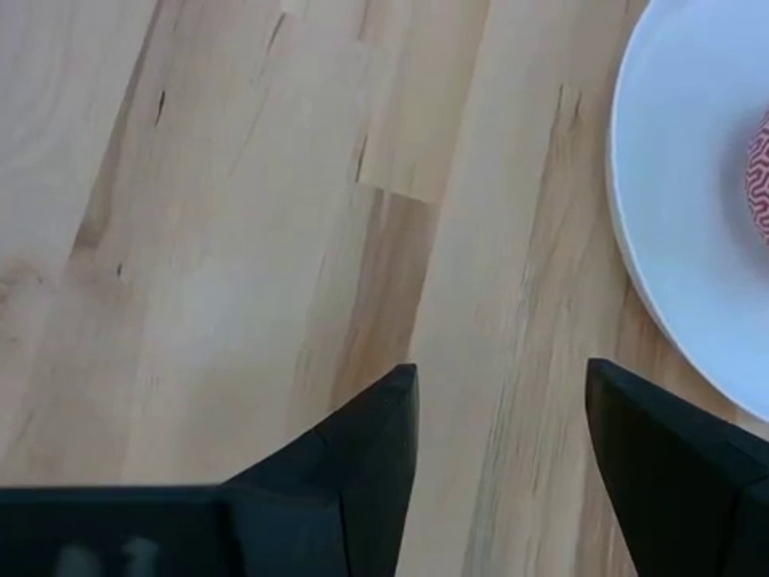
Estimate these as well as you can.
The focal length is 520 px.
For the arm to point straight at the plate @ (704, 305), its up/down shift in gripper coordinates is 3.9 cm down.
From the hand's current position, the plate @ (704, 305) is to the right.
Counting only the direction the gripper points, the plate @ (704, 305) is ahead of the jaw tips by 14.8 cm.
